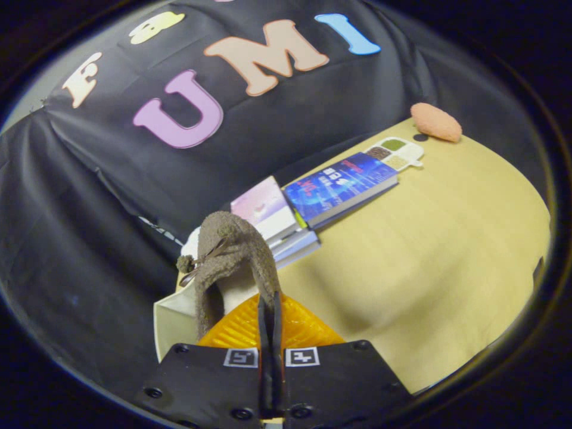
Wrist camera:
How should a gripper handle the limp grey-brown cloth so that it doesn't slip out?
Pinch a thick fold of it firmly and lift it slowly, letting the loose ends hang.

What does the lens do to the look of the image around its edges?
It gives a fisheye view, with curved distortion and dark, blacked-out corners.

I'd like to know which is nearer the camera: the surface at (409, 205) or the seasoning tray near (395, 152). Tell me briefly.
The surface at (409, 205) is in front.

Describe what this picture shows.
A black gripper with orange fingers holds a grey-brown cloth over a pale table with books and other items, in front of a black fabric backdrop with colourful letters.

